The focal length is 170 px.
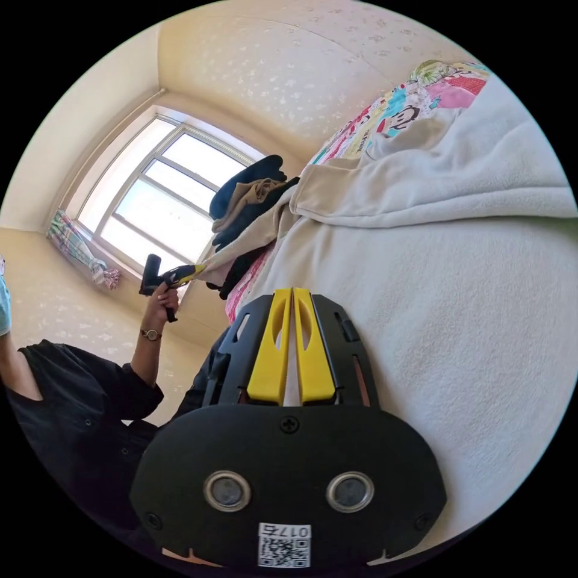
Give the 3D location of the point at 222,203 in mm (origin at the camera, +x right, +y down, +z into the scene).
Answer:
(-235, -326, 521)

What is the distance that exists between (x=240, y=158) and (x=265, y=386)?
7.614 feet

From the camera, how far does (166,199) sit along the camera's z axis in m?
1.413

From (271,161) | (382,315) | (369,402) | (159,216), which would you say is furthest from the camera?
(159,216)

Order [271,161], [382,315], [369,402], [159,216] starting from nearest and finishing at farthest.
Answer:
[369,402] → [382,315] → [271,161] → [159,216]

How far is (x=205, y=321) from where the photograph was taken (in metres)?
1.610

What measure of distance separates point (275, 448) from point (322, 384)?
0.102 feet

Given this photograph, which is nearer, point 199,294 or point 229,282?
point 229,282

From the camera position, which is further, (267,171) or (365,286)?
(267,171)

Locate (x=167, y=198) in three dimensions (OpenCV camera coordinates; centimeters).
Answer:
(-135.4, -108.2, 141.7)

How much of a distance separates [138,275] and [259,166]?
1.651 meters

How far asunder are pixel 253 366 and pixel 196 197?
2.106 meters

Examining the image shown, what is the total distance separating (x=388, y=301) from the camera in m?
0.090

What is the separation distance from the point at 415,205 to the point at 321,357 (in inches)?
4.99

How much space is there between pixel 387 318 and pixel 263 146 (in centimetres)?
222.5

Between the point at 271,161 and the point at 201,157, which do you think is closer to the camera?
the point at 271,161

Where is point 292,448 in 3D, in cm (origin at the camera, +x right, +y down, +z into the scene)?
(0.1, 4.5, 3.8)

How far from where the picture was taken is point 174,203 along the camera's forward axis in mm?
1453

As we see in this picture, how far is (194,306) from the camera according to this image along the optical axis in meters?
1.561

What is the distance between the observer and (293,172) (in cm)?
160.0

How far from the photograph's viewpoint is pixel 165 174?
1.348m

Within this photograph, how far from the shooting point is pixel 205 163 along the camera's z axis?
4.895 feet

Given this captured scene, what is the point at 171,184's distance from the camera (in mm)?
1399
